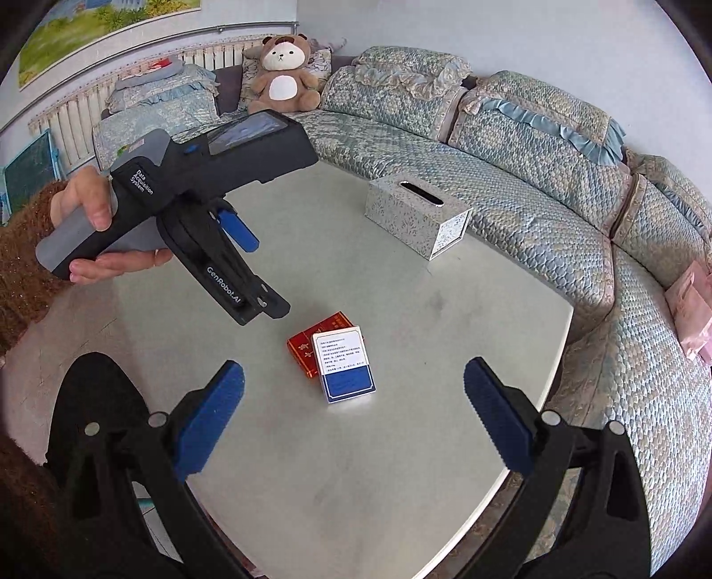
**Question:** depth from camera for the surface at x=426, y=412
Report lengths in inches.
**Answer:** ~12.4 inches

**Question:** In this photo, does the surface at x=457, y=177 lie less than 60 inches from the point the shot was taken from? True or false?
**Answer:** true

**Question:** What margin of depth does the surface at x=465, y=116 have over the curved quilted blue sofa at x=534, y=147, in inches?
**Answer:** ~6.4 inches

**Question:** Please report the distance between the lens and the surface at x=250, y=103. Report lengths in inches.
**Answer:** ~54.9 inches

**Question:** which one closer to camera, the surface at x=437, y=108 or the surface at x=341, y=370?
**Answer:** the surface at x=341, y=370

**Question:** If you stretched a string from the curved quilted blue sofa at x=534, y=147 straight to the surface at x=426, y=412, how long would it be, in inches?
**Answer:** ~48.0 inches

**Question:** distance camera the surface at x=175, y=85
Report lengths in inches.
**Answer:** ~47.0 inches

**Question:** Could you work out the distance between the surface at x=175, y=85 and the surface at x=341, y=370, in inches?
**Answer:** ~84.0 inches

